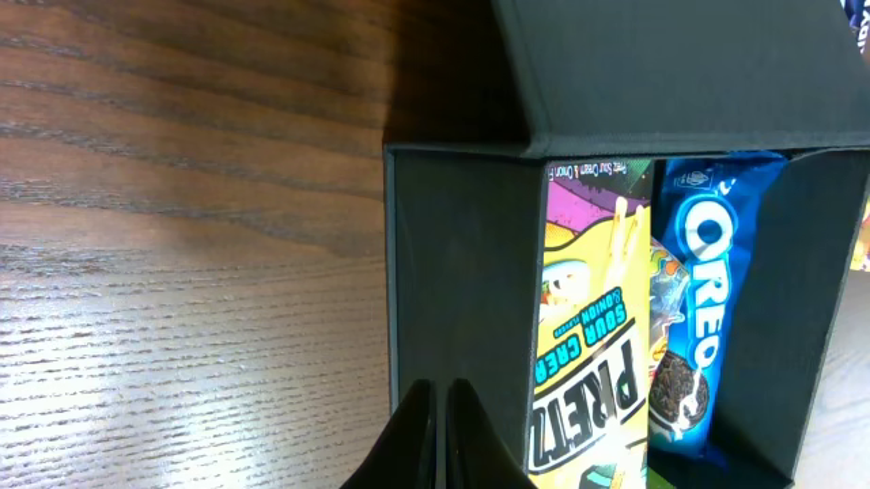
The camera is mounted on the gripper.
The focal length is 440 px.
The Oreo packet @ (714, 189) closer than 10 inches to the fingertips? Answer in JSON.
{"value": true}
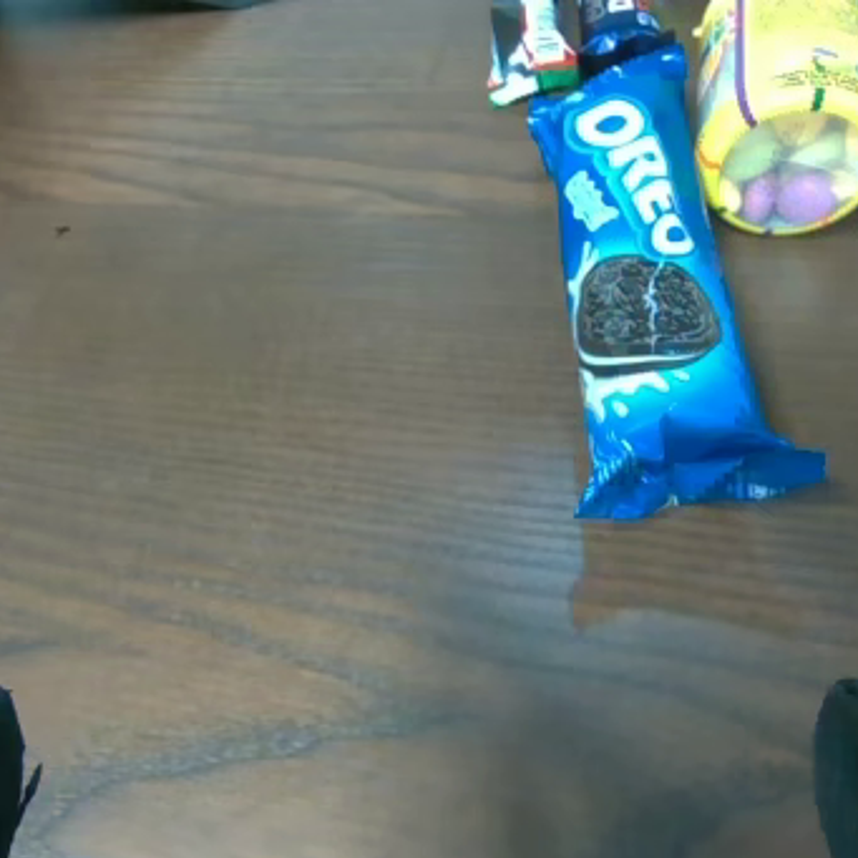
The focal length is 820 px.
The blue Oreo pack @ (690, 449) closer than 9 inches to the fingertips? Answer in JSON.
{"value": true}
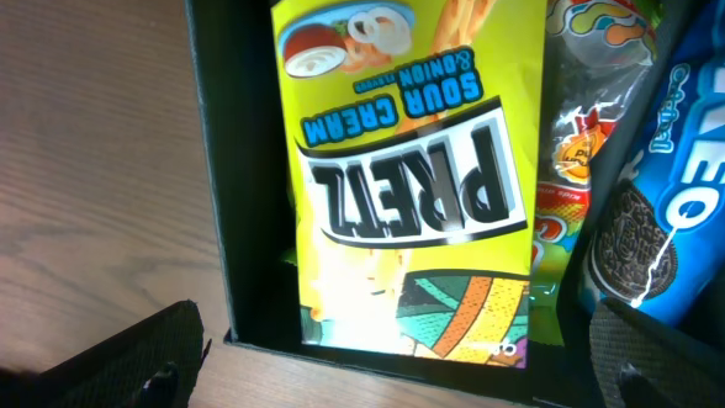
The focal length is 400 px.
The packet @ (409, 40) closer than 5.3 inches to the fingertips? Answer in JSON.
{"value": true}
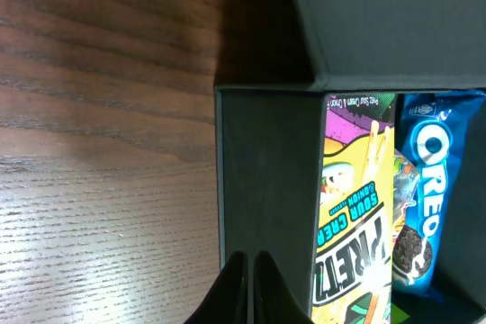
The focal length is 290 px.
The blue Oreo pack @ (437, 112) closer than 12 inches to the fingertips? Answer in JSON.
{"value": true}
